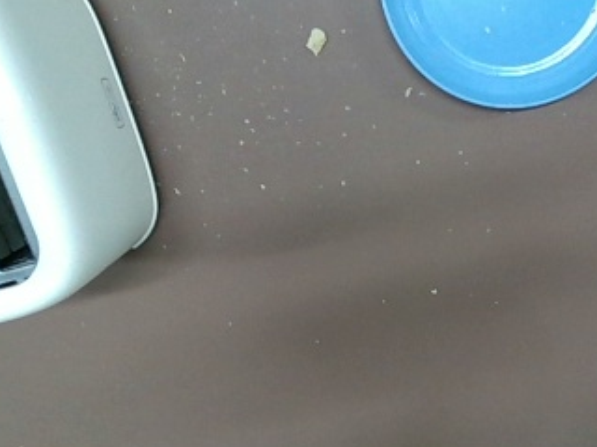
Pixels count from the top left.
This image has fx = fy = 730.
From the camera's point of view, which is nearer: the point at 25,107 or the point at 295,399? The point at 25,107
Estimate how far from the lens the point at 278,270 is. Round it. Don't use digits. Twenty-four inches
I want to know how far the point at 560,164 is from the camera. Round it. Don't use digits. Twenty-two inches
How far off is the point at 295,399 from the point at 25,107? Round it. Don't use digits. Thirteen inches
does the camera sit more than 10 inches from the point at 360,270 Yep
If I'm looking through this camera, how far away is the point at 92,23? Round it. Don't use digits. Twenty-two inches
